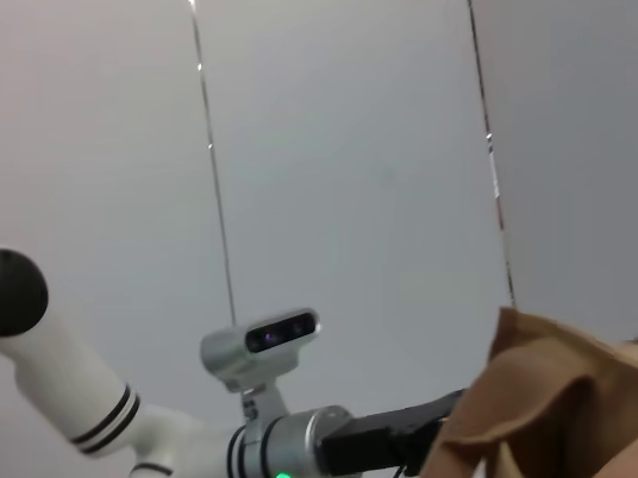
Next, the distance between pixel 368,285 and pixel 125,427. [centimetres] 49.5 centimetres.
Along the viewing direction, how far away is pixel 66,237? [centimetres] 86.9 centimetres.
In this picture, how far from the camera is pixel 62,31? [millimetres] 887 millimetres.
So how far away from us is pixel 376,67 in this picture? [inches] 39.6 inches.
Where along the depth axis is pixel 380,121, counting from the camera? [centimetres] 100.2 centimetres.
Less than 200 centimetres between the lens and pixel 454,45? Yep.
